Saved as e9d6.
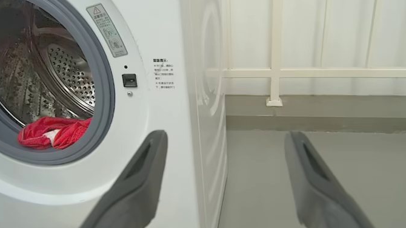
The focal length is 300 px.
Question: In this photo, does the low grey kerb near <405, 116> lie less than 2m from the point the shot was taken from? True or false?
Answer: True

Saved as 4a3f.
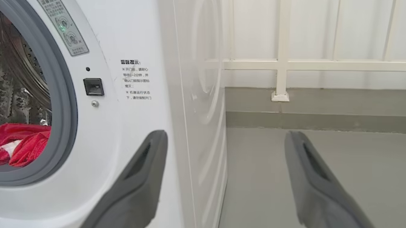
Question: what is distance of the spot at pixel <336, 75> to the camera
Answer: 1.35m

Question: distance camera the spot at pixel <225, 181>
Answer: 0.88m

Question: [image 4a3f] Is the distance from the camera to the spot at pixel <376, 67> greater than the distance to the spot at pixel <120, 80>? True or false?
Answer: True

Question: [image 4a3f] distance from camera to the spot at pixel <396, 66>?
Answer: 1.15m

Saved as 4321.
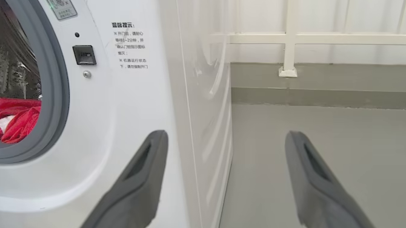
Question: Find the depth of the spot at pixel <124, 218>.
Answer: 0.07m

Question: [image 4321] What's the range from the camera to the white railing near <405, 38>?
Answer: 1.09m

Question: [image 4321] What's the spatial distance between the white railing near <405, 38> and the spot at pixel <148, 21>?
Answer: 1.18m

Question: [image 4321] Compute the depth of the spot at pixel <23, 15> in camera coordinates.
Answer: 0.32m

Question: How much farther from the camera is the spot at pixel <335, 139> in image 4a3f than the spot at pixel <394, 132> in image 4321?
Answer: 0.16m

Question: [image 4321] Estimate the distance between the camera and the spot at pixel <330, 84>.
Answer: 1.14m

